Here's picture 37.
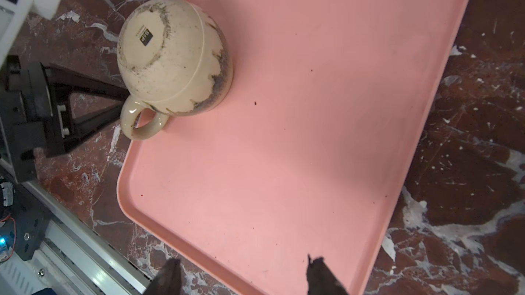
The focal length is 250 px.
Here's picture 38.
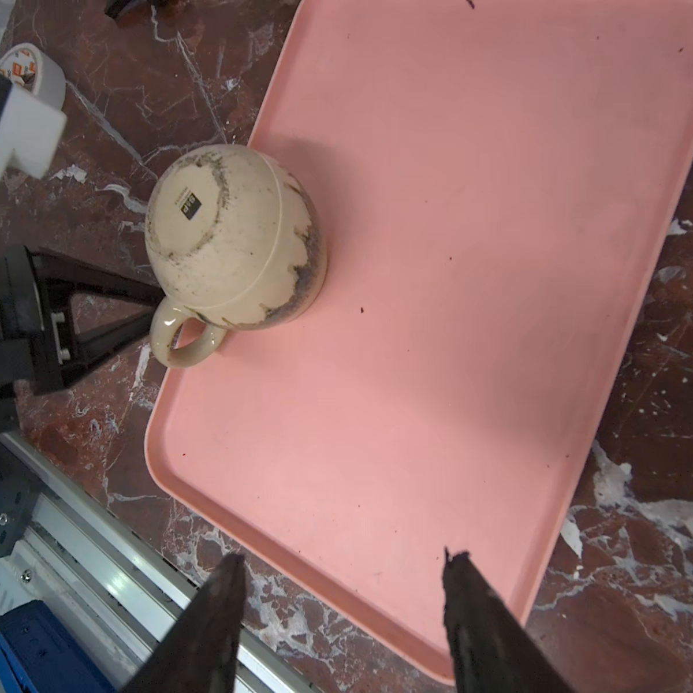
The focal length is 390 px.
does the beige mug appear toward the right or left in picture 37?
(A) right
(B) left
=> (B) left
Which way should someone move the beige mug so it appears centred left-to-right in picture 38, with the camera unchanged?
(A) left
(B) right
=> (B) right
